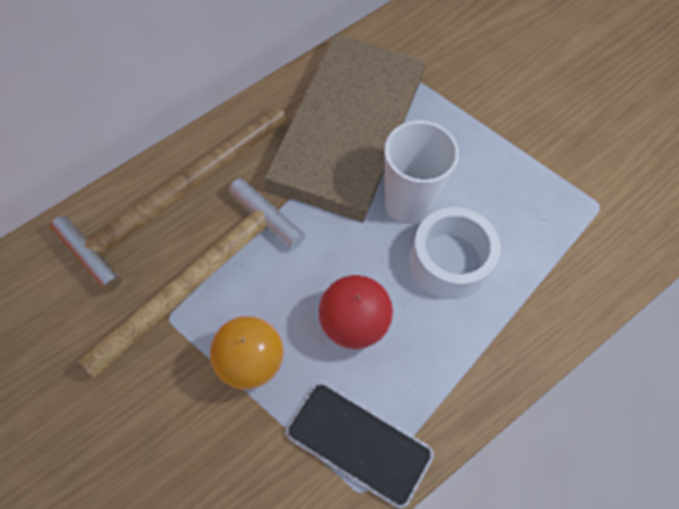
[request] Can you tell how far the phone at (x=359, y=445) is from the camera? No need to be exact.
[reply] 66 cm
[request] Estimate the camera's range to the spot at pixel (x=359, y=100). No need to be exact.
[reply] 84 cm
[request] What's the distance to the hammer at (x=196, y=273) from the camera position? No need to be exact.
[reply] 73 cm
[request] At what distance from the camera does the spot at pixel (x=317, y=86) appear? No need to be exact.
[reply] 85 cm
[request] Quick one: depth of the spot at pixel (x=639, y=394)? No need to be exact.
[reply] 151 cm
